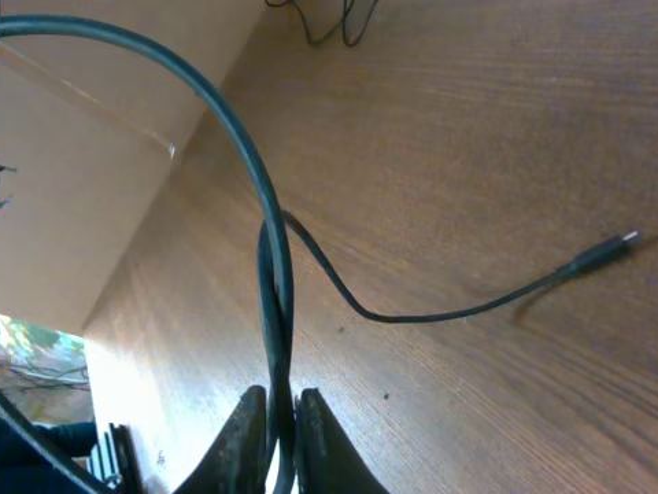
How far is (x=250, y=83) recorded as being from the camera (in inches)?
27.82

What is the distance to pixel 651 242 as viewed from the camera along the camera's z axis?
0.236 meters

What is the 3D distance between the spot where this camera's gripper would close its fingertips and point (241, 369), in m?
0.346

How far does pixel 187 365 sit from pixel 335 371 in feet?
0.750

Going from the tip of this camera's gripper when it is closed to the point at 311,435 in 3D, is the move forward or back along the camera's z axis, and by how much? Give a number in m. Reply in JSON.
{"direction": "back", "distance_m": 0.025}

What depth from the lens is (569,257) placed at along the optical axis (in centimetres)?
26.0

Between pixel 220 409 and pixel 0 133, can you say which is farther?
pixel 0 133

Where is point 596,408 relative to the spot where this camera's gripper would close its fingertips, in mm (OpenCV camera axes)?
(136, 42, 128)

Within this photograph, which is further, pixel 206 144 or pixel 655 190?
pixel 206 144

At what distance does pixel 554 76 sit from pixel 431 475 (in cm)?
27.0

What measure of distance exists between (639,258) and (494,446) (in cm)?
12.1

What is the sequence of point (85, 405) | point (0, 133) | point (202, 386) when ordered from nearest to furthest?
1. point (202, 386)
2. point (0, 133)
3. point (85, 405)

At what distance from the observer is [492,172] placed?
1.044ft

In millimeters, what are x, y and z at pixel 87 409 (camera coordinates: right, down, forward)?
(-1361, 915, 2373)

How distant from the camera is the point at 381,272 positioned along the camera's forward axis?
350mm

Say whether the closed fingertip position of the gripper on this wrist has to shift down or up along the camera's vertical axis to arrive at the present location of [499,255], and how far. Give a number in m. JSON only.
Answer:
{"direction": "up", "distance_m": 0.029}

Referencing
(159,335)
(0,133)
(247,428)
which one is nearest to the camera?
(247,428)

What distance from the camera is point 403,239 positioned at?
0.349 meters

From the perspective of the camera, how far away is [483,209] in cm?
31.1

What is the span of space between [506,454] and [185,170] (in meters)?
0.662

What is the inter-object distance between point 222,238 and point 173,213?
0.663 feet

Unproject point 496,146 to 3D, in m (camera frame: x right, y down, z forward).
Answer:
(0.117, -0.071, 0.325)

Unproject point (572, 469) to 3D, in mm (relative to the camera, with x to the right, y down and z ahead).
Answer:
(113, 104, 219)

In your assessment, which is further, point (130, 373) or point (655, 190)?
point (130, 373)

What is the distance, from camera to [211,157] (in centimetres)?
69.3

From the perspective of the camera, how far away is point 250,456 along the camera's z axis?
2.50 inches

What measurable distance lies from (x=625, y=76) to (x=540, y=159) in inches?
2.53
